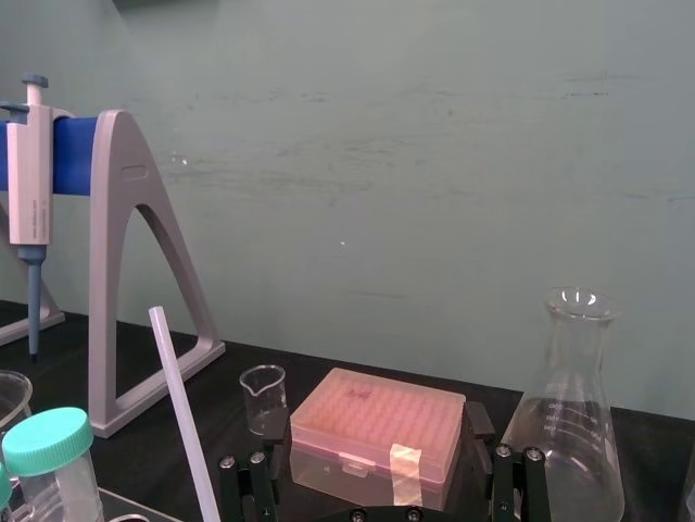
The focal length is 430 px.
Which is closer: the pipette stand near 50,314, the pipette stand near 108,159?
the pipette stand near 108,159
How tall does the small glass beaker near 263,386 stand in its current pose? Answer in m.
about 0.050 m
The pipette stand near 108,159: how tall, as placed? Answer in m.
about 0.264 m
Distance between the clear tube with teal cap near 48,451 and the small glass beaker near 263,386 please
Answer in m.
about 0.208 m
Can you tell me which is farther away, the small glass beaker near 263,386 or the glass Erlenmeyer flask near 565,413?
the small glass beaker
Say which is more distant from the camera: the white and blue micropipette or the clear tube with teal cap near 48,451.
the white and blue micropipette
